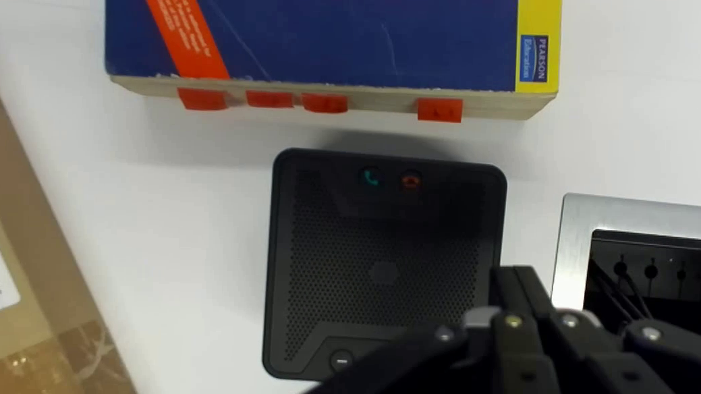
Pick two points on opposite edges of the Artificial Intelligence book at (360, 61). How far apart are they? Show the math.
True size ~ 24.2 cm
Opposite edges: (104, 61), (559, 61)
Size in the image = 559 - 104 = 455 px
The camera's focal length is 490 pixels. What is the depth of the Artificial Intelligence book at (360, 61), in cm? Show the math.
Depth = focal length * true size / size in the image = 490 * 24.2 / 455 = 26.1 cm
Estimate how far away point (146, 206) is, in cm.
31.4
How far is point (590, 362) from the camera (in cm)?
10.3
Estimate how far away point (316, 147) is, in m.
0.316
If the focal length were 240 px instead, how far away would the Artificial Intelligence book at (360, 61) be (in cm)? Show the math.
Depth = focal length * true size / size in the image = 240 * 24.2 / 455 = 12.8 cm
